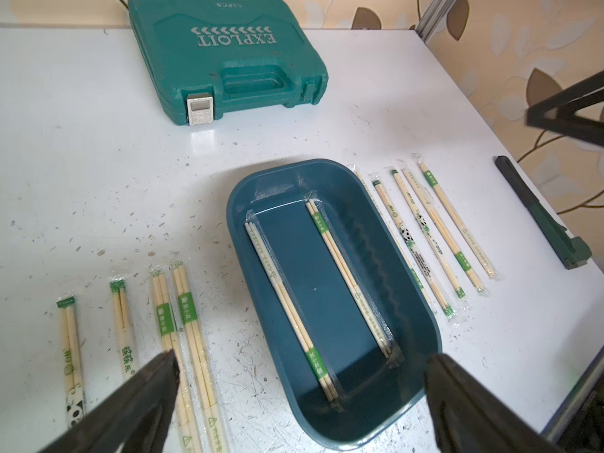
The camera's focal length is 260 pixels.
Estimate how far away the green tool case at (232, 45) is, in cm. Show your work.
Real size ≈ 23.5 cm
Edges: (145, 60), (304, 33)
Size in the image = √((304 - 145)² + (60 - 33)²) = 161 px
Depth = focal length · real size / size in the image = 260 · 23.5 / 161 = 38.0 cm
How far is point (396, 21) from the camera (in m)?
0.641
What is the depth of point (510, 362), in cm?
34.1
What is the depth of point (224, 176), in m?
0.334
